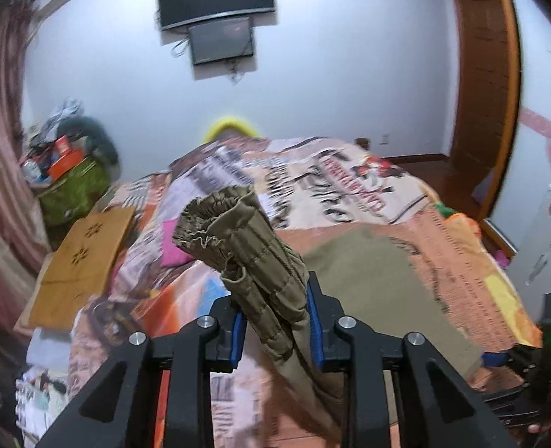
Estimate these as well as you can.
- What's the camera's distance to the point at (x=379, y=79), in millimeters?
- 1402mm.
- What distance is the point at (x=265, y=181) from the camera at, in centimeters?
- 68.1cm.
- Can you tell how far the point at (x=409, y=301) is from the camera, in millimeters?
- 279mm.
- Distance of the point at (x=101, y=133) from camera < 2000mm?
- Yes.
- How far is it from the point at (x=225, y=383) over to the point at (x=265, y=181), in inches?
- 22.3in.
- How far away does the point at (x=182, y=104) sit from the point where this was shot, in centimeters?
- 130.1cm.
